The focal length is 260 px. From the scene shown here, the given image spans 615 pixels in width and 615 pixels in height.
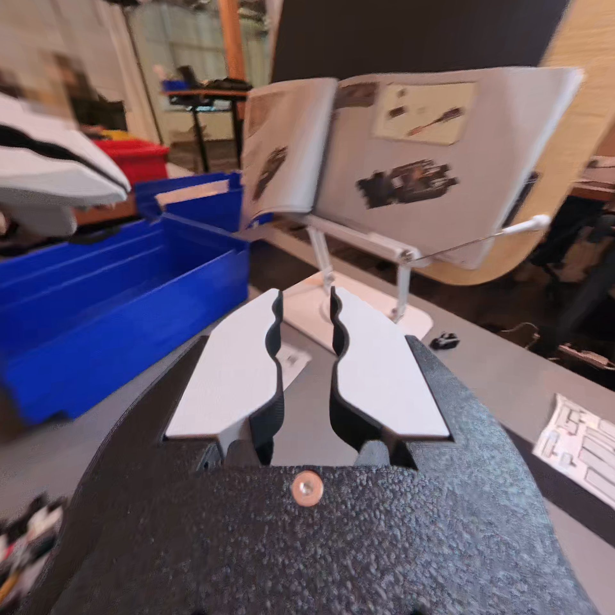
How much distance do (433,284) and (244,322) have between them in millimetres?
1932

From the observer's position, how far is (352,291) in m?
0.455

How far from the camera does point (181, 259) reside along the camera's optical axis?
493mm

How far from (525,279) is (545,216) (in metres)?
2.127

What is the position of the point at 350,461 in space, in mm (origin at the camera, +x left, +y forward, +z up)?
(-41, 243, -144)

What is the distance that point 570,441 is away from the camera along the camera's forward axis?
25.9 cm

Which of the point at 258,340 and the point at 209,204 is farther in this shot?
the point at 209,204

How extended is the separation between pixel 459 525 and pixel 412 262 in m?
0.213

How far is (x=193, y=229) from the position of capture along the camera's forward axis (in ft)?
1.428

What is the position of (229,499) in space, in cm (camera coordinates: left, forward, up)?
(1.4, 4.8, -3.6)

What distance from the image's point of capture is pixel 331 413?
0.080 meters

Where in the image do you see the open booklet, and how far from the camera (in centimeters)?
(416, 150), 20.4 centimeters

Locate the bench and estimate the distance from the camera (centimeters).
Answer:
(499, 382), 31.6 centimeters

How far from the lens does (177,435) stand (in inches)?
2.46

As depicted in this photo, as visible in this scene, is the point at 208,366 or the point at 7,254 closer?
the point at 208,366

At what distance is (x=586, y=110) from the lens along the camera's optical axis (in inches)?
6.21

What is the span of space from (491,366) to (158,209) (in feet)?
2.622

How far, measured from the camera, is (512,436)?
0.264 metres

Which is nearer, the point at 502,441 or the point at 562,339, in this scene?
the point at 502,441
